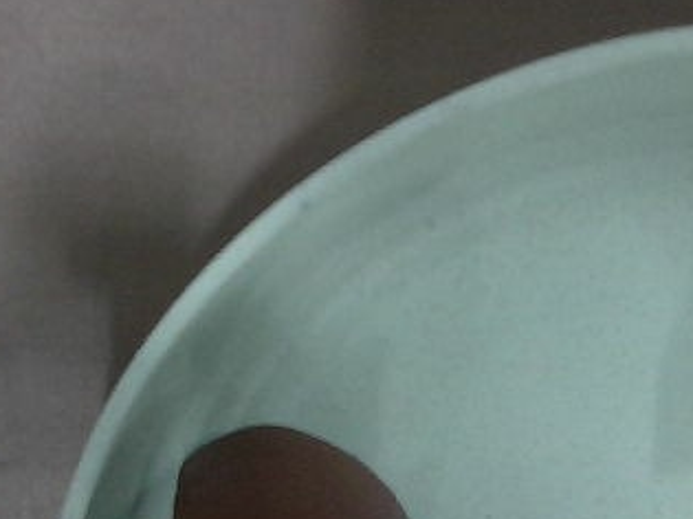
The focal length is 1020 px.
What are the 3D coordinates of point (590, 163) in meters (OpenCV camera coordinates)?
(0.036, -0.014, 0.152)

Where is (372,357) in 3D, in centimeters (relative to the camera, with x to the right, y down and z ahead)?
(0.4, 1.6, 16.4)

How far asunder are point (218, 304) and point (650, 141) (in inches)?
2.64

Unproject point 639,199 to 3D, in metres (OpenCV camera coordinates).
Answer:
(0.045, -0.009, 0.158)

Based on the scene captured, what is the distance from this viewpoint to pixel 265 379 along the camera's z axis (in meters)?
0.160

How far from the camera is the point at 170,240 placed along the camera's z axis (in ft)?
0.522

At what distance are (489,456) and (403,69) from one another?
67mm

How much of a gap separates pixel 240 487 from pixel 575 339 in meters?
0.059

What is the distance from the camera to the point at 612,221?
6.28 inches

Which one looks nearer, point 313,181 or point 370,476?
point 313,181

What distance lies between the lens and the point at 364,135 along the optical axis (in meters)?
0.156

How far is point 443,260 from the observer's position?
15.9cm

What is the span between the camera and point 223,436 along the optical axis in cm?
16.1

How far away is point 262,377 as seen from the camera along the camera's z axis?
0.160 meters

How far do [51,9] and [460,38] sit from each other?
2.38 inches

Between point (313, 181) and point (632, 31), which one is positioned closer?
point (313, 181)

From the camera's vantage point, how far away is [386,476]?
0.566 feet

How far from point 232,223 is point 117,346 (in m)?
0.028

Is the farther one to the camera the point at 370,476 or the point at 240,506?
the point at 370,476

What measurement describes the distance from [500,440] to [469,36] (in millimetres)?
67

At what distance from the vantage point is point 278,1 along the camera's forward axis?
5.81 inches
